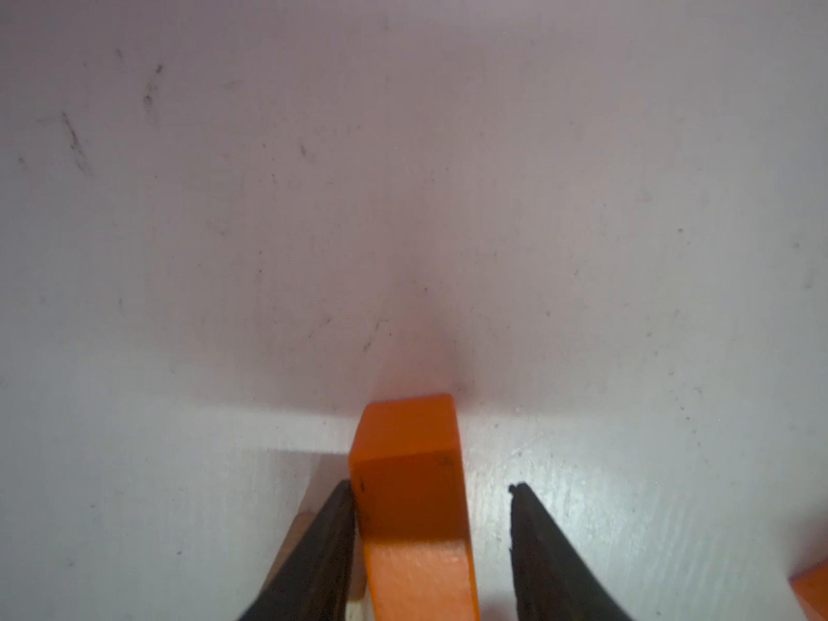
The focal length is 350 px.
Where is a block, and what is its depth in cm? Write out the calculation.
Location: (407, 471)
Edges: (358, 519), (466, 507)
Size in pixels = √((466 - 358)² + (519 - 507)²) = 109 px
Real size ≈ 2.7 cm
Depth = focal length × real size / size in pixels = 350 × 2.7 / 109 = 8.7 cm
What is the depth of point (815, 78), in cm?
9.9
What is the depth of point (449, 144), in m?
0.10
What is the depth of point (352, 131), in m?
0.10
